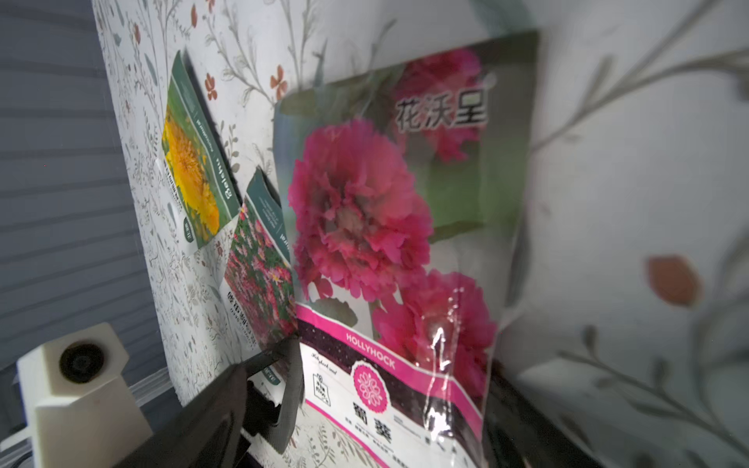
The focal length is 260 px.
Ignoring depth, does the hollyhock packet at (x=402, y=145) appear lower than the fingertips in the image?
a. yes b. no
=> b
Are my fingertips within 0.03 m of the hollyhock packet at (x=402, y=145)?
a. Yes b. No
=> b
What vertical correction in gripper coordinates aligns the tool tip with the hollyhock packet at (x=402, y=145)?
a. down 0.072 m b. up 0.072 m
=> b
